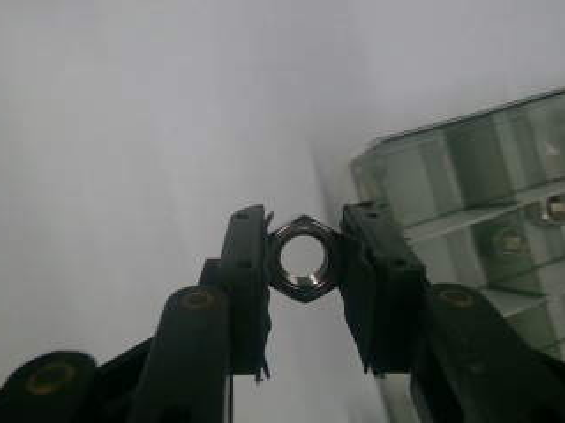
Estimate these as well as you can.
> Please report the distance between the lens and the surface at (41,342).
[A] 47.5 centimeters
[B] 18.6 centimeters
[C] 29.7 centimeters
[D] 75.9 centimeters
[B]
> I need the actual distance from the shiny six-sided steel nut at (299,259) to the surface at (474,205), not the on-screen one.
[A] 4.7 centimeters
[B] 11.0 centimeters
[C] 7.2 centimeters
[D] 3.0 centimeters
[B]
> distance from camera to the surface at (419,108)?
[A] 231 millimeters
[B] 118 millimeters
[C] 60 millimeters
[A]
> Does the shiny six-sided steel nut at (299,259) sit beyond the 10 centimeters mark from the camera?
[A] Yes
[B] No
[A]
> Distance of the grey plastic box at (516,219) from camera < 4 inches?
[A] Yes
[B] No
[B]
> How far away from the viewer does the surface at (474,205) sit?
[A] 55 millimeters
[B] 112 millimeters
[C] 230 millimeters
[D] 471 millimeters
[C]
